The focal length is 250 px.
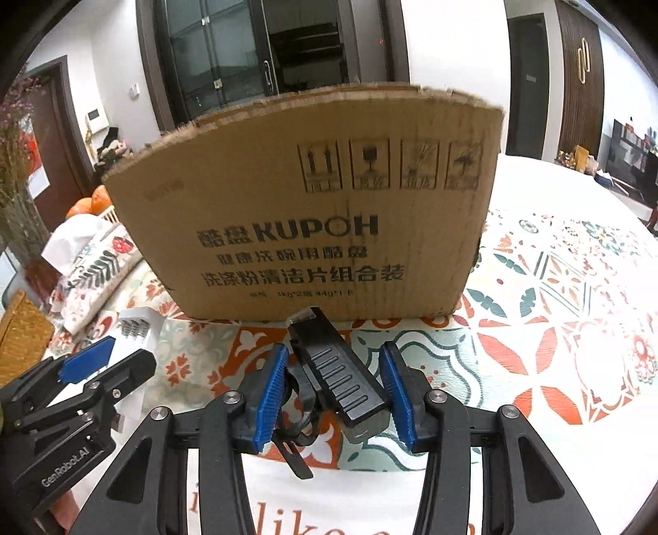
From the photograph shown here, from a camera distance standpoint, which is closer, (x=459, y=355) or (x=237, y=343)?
(x=459, y=355)

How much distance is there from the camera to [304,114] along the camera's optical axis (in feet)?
0.274

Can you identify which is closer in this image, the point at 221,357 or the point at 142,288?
the point at 221,357

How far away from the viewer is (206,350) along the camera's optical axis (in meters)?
0.184

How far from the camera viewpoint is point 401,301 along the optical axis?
16.5 centimetres

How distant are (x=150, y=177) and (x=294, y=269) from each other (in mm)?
102

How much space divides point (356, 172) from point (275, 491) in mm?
174

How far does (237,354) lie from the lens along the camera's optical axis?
0.588ft

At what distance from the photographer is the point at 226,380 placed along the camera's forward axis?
0.164 m

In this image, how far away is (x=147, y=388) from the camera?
15.9 cm

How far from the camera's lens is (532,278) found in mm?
192

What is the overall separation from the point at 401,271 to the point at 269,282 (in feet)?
0.270

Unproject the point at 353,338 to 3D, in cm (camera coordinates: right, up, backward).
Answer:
(1.5, -3.9, -17.8)

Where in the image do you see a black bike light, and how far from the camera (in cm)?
(339, 379), 9.4 cm

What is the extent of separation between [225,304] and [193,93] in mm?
1724

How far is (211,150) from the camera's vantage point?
0.310 ft

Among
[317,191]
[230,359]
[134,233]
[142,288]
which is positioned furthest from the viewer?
[142,288]

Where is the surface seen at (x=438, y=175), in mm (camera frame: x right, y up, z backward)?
(46, 47, -98)
